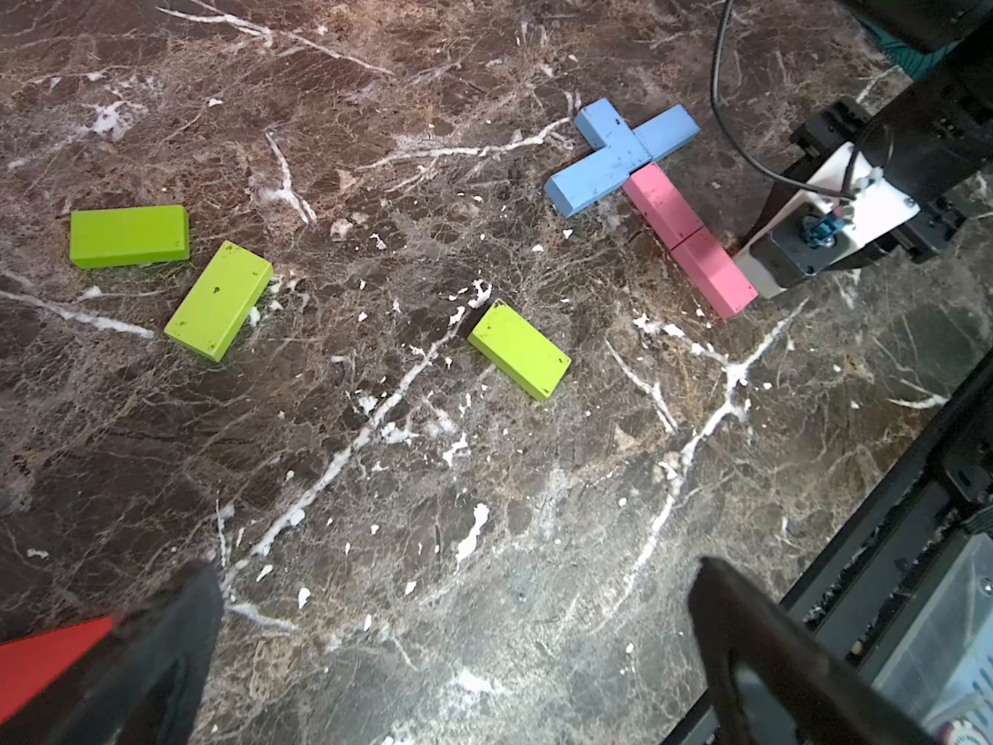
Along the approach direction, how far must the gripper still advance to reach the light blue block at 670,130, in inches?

Still 14.0in.

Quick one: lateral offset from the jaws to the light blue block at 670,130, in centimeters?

For the light blue block at 670,130: 17.8cm right.

